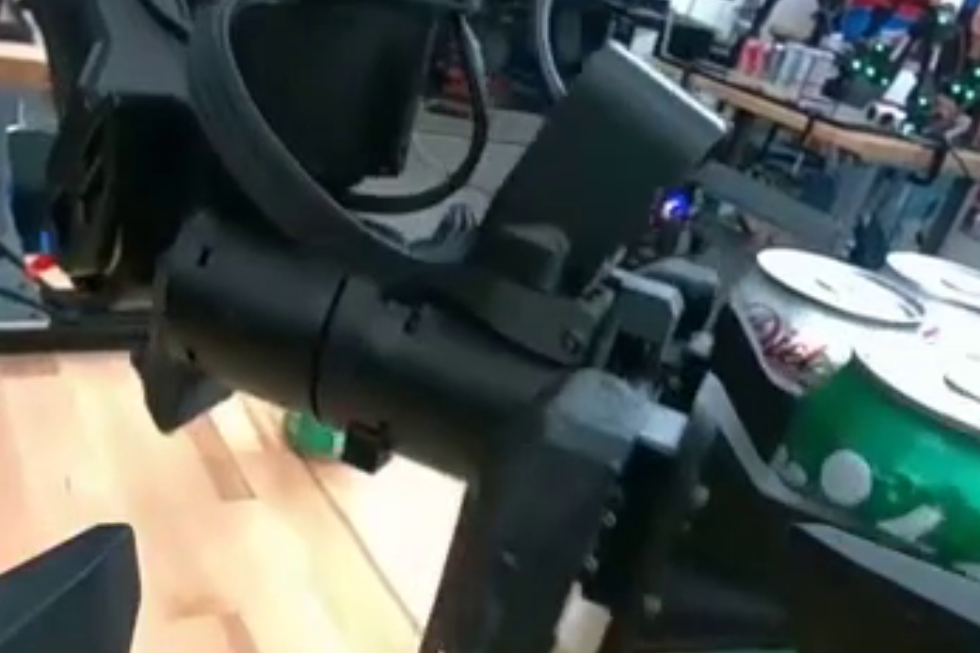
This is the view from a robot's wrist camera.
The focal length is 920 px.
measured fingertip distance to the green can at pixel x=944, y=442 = 12 centimetres
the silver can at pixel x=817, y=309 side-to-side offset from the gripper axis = Right 11 centimetres
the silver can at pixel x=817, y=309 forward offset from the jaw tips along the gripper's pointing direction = 17 centimetres
